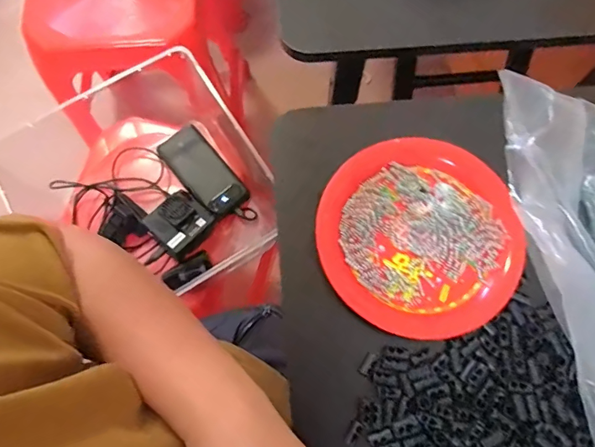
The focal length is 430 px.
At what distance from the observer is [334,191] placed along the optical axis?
373 mm

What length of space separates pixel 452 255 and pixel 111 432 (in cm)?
27.9

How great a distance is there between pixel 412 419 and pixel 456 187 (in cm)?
19.6

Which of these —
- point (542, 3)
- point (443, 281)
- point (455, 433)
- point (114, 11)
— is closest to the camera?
point (455, 433)

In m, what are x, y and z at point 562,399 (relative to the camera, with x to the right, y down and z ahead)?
(0.195, 0.130, 0.319)

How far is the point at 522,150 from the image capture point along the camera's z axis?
0.34 metres

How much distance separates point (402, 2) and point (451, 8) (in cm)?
6.4

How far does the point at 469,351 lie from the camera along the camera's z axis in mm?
341

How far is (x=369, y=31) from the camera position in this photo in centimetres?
60.7

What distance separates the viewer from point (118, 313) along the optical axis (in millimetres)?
264

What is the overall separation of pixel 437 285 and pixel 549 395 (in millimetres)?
110

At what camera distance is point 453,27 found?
574 mm

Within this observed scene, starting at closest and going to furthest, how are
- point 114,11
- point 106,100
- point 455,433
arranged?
1. point 455,433
2. point 114,11
3. point 106,100

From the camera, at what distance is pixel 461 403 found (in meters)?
0.33

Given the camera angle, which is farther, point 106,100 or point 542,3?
point 106,100

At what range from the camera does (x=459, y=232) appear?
1.216 ft

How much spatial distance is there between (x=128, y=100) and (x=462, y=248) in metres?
0.91

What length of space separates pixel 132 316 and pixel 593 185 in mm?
379

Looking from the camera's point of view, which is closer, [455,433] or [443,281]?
[455,433]

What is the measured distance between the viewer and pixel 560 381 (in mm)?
324

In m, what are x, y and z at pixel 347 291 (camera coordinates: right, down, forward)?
(0.041, 0.056, 0.354)

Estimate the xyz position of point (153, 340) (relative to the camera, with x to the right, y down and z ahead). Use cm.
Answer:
(-8.5, 6.9, 25.6)

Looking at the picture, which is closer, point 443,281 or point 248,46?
point 443,281
